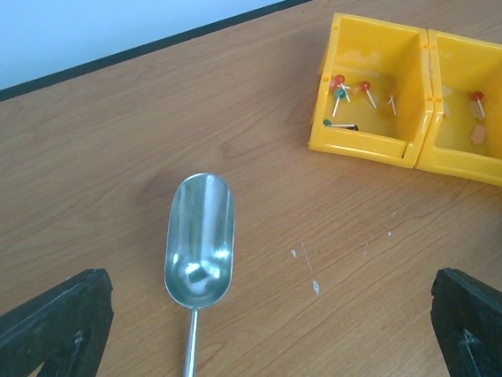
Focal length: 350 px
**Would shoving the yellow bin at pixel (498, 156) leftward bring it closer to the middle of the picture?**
yes

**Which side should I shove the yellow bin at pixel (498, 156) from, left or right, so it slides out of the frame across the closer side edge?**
left

